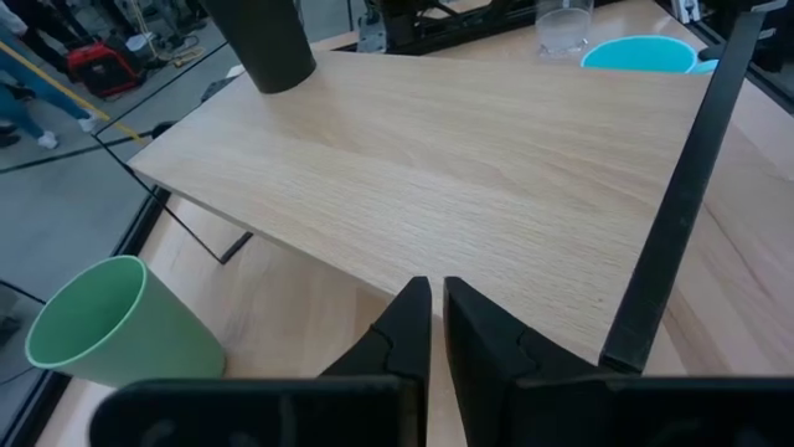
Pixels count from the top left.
Prompt: depth of the cyan mug
1) 36.2 cm
2) 71.7 cm
3) 18.3 cm
4) 9.2 cm
Response: 1) 36.2 cm

Prompt: Based on the wrist camera, what up or down move of the end effector aligns it with the cyan mug?
1) 8.1 cm down
2) 8.1 cm up
Response: 2) 8.1 cm up

Prompt: distance left right from fingers to the cyan mug?
1) 21.2 cm to the left
2) 21.2 cm to the right
Response: 2) 21.2 cm to the right

